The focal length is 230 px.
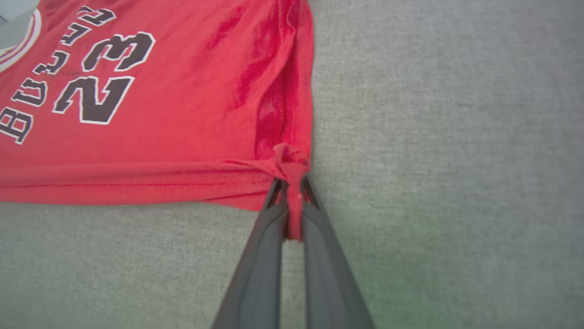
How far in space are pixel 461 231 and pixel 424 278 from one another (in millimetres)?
26

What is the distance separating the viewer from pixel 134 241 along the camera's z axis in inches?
4.89

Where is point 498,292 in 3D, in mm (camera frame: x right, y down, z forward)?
(85, 54, 86)

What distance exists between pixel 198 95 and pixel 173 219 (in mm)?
81

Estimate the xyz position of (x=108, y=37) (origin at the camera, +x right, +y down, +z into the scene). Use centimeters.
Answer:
(-16.9, -11.4, 20.1)

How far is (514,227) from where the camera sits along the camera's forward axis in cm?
9.2

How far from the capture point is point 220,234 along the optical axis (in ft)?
0.381

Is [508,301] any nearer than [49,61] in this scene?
Yes

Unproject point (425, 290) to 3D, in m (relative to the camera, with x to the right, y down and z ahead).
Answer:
(0.057, 0.055, 0.091)

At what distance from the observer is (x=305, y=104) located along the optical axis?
0.131 metres

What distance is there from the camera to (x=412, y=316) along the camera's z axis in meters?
0.089

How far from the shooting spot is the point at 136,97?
0.162m

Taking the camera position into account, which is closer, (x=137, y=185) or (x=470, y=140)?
(x=470, y=140)

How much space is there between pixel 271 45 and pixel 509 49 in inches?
5.69

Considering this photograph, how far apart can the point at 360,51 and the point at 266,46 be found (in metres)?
0.062

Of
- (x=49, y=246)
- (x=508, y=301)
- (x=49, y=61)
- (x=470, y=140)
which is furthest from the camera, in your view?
(x=49, y=61)

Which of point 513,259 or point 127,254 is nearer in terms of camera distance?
point 513,259

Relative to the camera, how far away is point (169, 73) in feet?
0.538

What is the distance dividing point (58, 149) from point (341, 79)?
0.211 metres

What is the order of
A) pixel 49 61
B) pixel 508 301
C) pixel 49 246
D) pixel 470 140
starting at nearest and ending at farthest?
pixel 508 301, pixel 470 140, pixel 49 246, pixel 49 61

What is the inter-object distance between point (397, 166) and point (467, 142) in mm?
37

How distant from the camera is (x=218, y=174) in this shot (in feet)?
0.413

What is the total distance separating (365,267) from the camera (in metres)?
0.099
